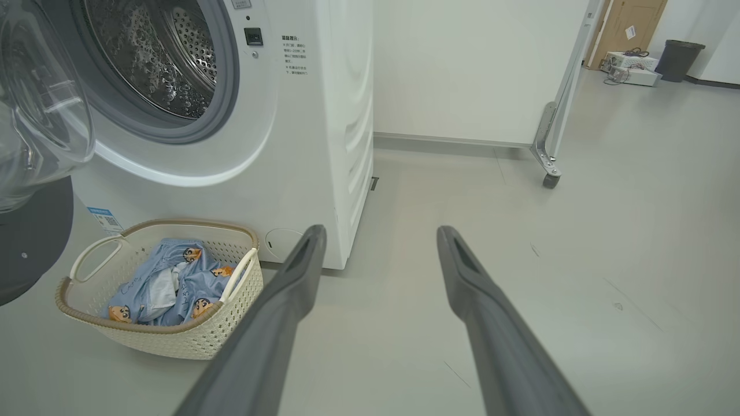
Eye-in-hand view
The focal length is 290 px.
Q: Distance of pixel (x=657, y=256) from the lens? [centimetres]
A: About 67.0 centimetres
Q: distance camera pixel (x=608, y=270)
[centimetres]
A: About 64.0 centimetres
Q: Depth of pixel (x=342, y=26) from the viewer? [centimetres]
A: About 42.6 centimetres
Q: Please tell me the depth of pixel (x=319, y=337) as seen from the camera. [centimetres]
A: About 52.4 centimetres
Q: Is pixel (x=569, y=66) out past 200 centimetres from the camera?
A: Nope
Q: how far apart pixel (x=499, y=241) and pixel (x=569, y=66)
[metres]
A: About 0.629 metres
